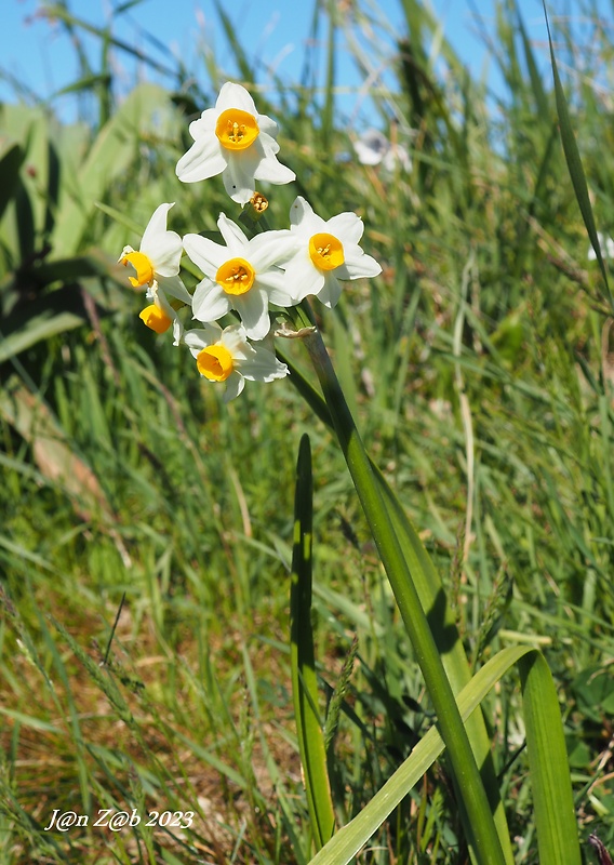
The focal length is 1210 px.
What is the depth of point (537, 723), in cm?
37.8
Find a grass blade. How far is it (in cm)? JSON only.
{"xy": [306, 659], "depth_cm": 41.1}
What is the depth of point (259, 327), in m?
0.34
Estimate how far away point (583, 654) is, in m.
0.51
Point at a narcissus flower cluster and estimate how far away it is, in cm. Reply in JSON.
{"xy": [242, 255], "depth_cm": 34.4}
